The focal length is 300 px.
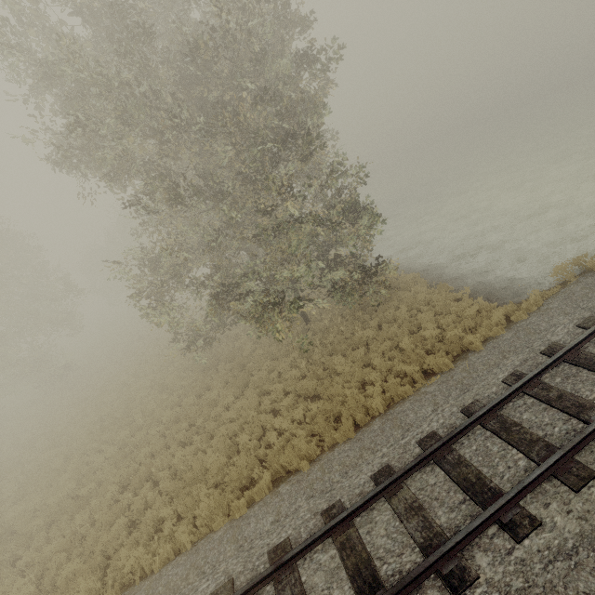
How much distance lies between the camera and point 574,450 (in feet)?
18.7

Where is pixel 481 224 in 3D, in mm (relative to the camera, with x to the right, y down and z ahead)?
(12132, -4822, 19656)

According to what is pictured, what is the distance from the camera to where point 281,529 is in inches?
273

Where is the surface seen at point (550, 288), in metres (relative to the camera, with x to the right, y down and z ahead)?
(9.41, -0.33, 11.05)

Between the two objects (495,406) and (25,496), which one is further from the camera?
(25,496)

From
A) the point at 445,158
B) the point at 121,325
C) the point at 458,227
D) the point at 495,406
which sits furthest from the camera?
the point at 445,158

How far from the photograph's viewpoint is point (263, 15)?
8.98m

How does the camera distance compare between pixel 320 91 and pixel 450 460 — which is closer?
pixel 450 460

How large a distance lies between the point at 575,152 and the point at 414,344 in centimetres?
2702

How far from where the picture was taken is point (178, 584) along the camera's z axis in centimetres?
700

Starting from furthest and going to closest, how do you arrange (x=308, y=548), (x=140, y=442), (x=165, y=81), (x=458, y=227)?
(x=458, y=227) > (x=140, y=442) > (x=165, y=81) > (x=308, y=548)

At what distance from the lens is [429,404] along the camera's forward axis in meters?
8.27

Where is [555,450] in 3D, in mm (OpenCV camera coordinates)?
(5074, 3008, 5852)

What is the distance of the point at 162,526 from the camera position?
904 cm

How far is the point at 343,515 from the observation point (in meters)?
6.34

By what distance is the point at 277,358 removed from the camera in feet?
50.6

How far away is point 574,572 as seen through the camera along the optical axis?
4.55 meters

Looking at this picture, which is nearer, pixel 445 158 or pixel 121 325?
pixel 121 325

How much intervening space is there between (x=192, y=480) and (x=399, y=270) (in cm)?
1515

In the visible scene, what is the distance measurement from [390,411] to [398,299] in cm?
687
